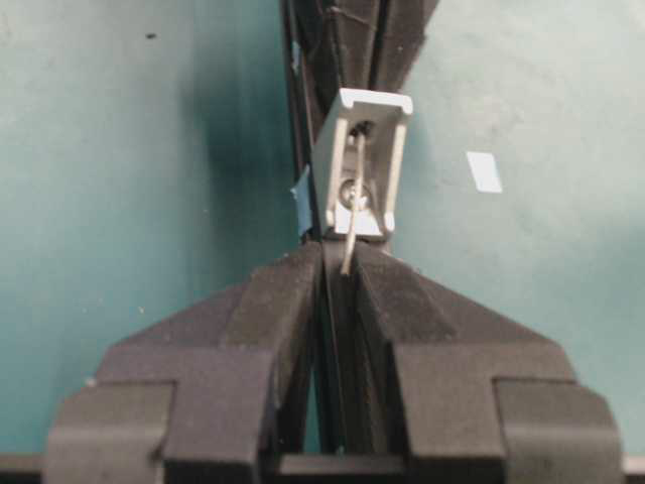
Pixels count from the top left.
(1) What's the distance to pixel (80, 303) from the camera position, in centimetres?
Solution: Looks like 12.2 cm.
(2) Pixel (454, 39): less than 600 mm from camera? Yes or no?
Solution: Yes
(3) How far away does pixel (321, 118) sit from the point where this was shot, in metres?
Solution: 0.185 m.
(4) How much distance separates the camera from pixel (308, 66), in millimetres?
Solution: Looks like 193 mm.
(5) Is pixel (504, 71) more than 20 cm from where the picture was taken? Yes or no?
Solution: Yes
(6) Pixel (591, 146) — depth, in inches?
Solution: That's 10.5 in.
